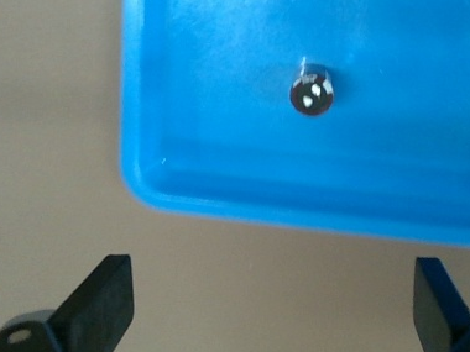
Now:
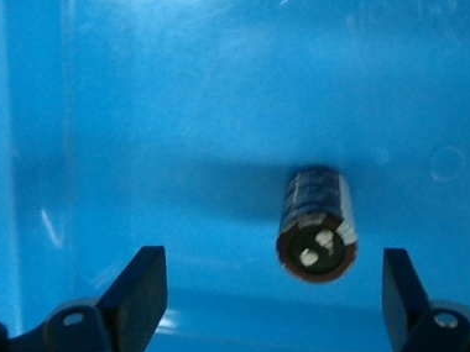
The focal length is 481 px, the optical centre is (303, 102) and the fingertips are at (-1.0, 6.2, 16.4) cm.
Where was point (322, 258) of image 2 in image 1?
[314, 101]
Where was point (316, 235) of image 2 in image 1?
[311, 87]
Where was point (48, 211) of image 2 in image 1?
[156, 88]
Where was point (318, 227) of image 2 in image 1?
[312, 83]
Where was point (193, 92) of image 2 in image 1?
[241, 19]
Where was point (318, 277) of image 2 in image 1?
[312, 112]
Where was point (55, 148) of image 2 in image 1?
[161, 52]
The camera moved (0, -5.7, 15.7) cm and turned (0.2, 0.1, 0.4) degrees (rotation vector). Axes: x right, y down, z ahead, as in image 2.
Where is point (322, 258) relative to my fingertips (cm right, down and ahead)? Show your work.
Match in image 1: (314, 101)
Lens distortion: small
Corrected for the turn = (314, 101) rotated by (-0.2, -0.1, -0.4) degrees = (313, 103)
Parallax in y = 103 − 258 = -155 px
Pixels from centre = 103 − 102 = 1 px
Depth = (focal length × move down − pixels from centre × move ahead) ÷ parallax = (481 × (-5.7) − 1 × 15.7) ÷ (-155) = (-2741.7 − 15.7) ÷ (-155) = -2757.4 ÷ (-155) = 17.8 cm
Right of the camera = (x − centre x) × depth ÷ focal length = (322 − 303) × 17.8 ÷ 481 = 0.7 cm
Down from the camera = (y − centre y) × depth ÷ focal length = (258 − 102) × 17.8 ÷ 481 = 5.8 cm
From the fingertips = (right, down, depth) − fingertips = (0.7, 5.8, 17.8) − (-1.0, 6.2, 16.4) = (1.7, -0.4, 1.4) cm
If I closed now, would that point be between the fingertips? maybe
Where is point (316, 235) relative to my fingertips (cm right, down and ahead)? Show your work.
Match in image 1: (311, 87)
Lens distortion: small
Corrected for the turn = (311, 87) rotated by (-0.2, -0.1, -0.4) degrees = (310, 89)
Parallax in y = 89 − 235 = -146 px
Pixels from centre = 89 − 102 = -13 px
Depth = (focal length × move down − pixels from centre × move ahead) ÷ parallax = (481 × (-5.7) − (-13) × 15.7) ÷ (-146) = (-2741.7 − (-204.1)) ÷ (-146) = -2537.6 ÷ (-146) = 17.4 cm
Right of the camera = (x − centre x) × depth ÷ focal length = (316 − 303) × 17.4 ÷ 481 = 0.5 cm
Down from the camera = (y − centre y) × depth ÷ focal length = (235 − 102) × 17.4 ÷ 481 = 4.8 cm
From the fingertips = (right, down, depth) − fingertips = (0.5, 4.8, 17.4) − (-1.0, 6.2, 16.4) = (1.5, -1.4, 1.0) cm
If I closed now, would that point be between the fingertips? maybe
